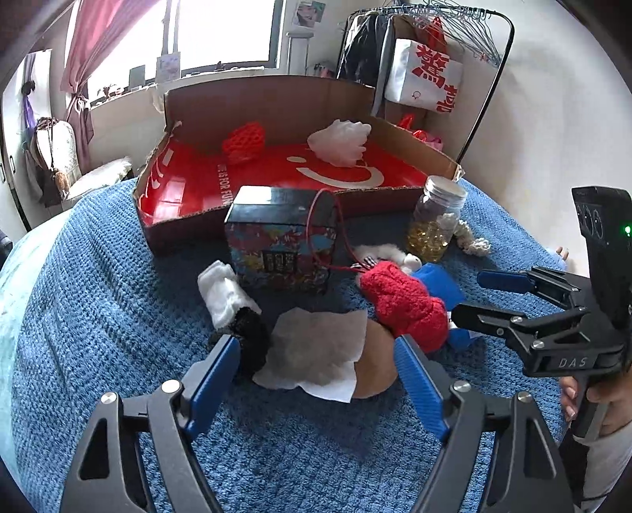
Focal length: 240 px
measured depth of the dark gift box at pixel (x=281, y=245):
5.7 in.
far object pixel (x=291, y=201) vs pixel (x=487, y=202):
Pixel (x=487, y=202).
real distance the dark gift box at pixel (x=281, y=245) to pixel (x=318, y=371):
3.1 in.
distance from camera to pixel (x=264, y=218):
5.3 in.
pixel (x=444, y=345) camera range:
6.2 in.
